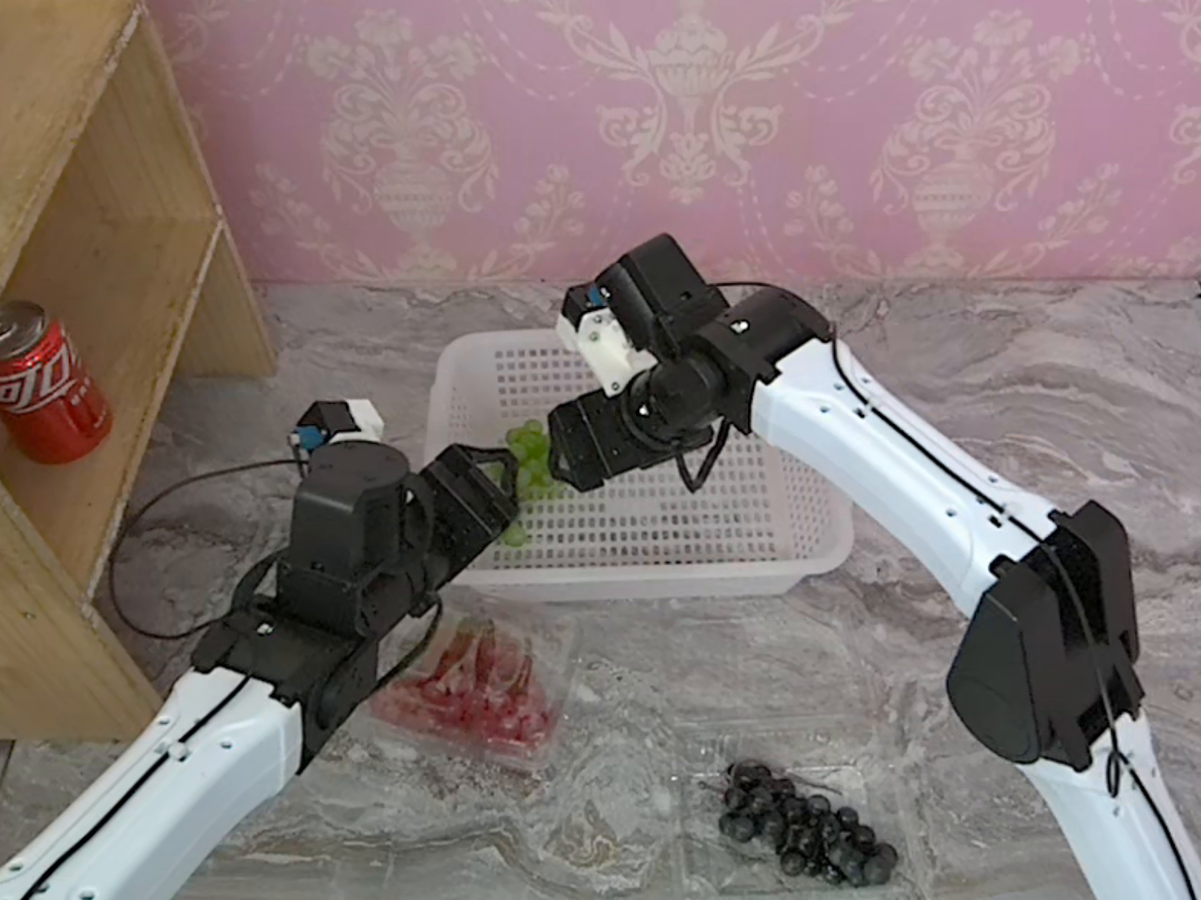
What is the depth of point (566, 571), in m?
1.010
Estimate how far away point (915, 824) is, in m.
0.874
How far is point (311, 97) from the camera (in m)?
1.077
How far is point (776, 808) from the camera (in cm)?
84.7
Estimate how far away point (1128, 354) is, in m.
1.175
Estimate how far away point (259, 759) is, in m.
0.552
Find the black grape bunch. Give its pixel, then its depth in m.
(810, 836), 0.833 m
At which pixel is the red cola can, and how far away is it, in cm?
(51, 407), 77.2 cm
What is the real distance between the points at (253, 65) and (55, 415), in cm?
42.6
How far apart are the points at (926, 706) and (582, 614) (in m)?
0.297
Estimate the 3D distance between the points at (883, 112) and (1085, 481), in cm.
39.9
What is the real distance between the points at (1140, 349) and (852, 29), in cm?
46.1
